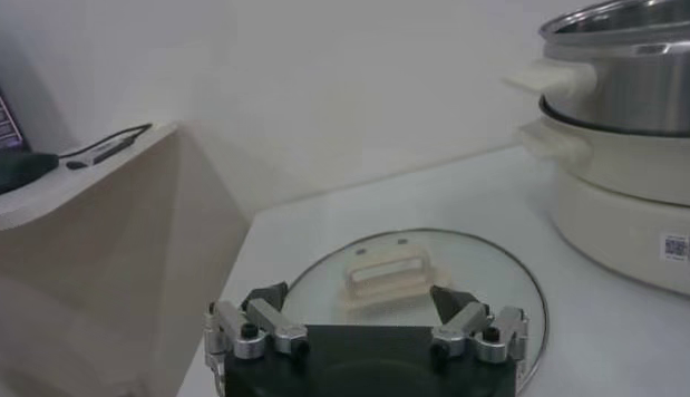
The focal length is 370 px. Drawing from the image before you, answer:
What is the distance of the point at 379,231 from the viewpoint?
0.519 meters

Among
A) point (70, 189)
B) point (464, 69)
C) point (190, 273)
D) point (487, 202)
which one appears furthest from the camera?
point (190, 273)

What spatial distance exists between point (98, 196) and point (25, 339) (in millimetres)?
463

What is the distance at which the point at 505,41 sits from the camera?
1.912 feet

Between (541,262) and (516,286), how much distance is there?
0.046 meters

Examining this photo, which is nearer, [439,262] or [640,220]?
[640,220]

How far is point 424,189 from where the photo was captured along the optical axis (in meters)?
0.598

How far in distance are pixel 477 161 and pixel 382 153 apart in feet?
0.540

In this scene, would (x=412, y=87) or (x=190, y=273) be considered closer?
(x=412, y=87)

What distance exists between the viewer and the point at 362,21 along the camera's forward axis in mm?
568

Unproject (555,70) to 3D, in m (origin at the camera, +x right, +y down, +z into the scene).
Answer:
(0.173, -0.104, 0.298)

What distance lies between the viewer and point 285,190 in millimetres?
688

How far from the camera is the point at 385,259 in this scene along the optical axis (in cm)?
36.5

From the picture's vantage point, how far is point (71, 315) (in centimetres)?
81.3

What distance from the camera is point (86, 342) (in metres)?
0.849

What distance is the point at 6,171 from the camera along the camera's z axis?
42.3 cm

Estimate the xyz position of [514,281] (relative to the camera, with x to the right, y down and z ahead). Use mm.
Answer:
(172, 84, 369)

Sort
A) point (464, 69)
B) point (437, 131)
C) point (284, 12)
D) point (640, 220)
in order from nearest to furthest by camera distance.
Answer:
point (640, 220)
point (284, 12)
point (464, 69)
point (437, 131)

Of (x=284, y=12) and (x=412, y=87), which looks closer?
(x=284, y=12)

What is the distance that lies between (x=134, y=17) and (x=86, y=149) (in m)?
0.216

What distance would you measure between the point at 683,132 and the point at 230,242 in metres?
0.685

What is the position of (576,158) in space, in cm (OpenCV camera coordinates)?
(20.2, -3.4, 31.6)

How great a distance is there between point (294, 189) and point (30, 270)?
0.595 metres
